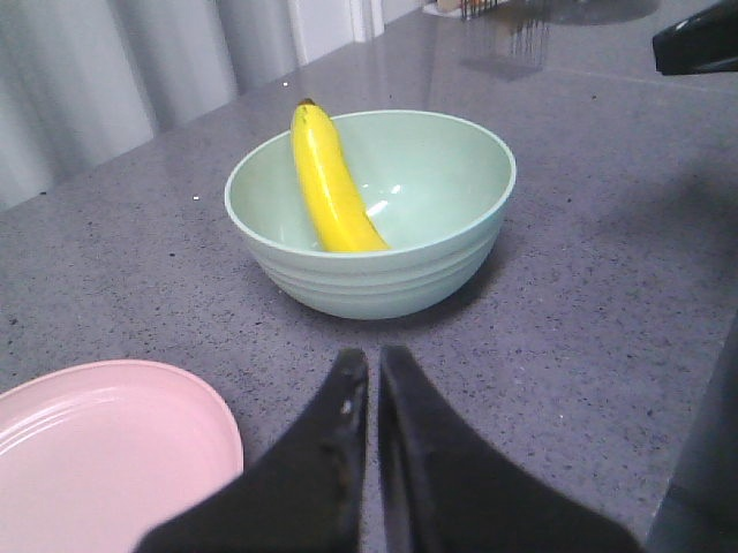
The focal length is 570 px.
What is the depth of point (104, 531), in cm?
28.8
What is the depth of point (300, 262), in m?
0.318
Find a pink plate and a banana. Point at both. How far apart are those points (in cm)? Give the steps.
Pink plate: at (113, 446), depth ≈ 32.6 cm
Banana: at (337, 207), depth ≈ 40.7 cm
Offset in the image plane ≈ 18.8 cm
Depth offset = 40.7 - 32.6 = 8.1 cm
Total distance = √(offset in the image plane² + depth offset²) = √(18.8² + 8.1²) = 20.5 cm
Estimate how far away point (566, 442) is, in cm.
31.7
